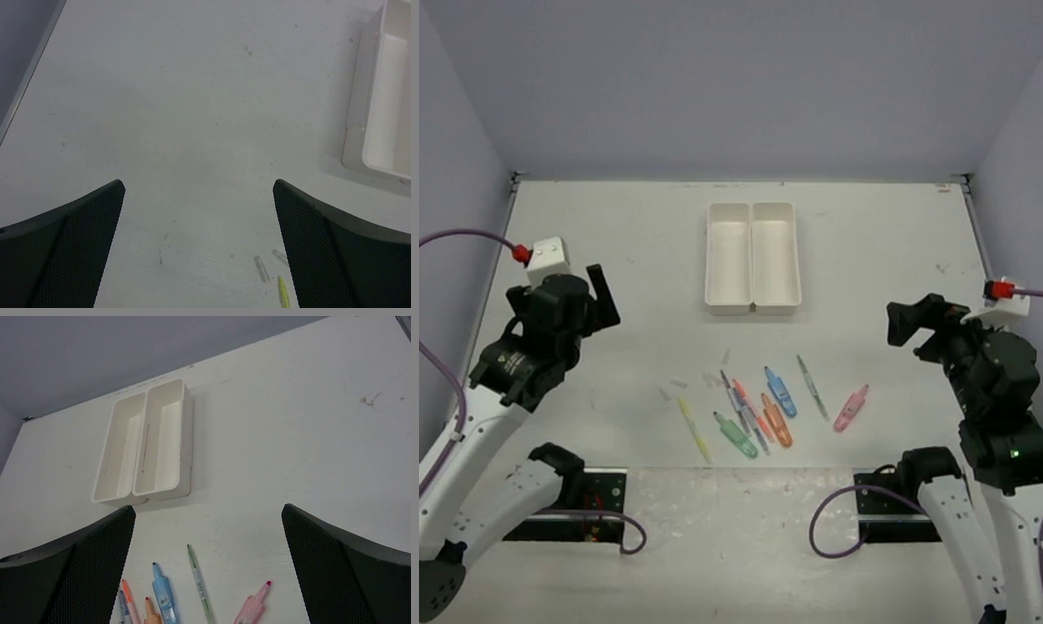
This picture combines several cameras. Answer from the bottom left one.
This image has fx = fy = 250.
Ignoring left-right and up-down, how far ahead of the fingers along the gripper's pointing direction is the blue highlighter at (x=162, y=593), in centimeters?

2.9 cm

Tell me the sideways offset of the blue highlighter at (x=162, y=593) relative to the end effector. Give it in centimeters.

left 7.7 cm

